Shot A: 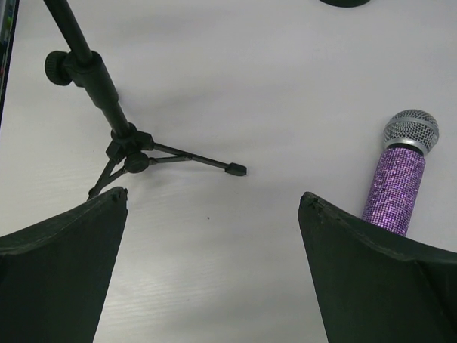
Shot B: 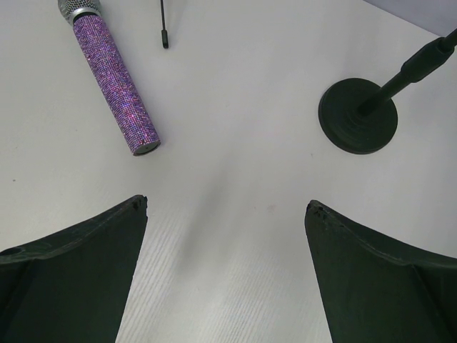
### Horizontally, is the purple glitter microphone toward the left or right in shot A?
Right

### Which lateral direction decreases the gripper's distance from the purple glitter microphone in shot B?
Left

